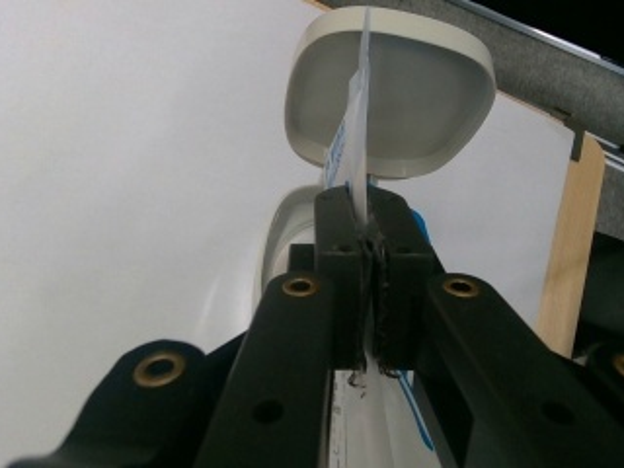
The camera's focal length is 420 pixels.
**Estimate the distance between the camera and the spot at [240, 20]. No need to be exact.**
14 inches

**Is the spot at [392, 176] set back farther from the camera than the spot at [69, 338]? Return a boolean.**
False

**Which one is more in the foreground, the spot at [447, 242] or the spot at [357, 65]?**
The spot at [357, 65]

